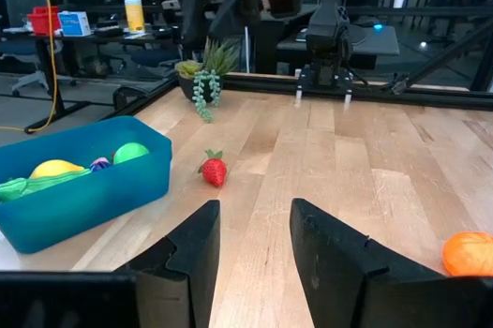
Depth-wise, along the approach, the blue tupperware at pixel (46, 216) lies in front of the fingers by 5.8 inches.
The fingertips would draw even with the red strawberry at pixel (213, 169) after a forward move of 10.1 inches.
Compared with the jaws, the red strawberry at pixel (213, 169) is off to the left.
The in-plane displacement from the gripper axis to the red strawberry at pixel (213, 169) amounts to 1.0 inches left and 3.2 inches down.
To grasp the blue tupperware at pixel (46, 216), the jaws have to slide left.
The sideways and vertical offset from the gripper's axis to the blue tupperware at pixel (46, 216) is 6.9 inches left and 3.4 inches down.
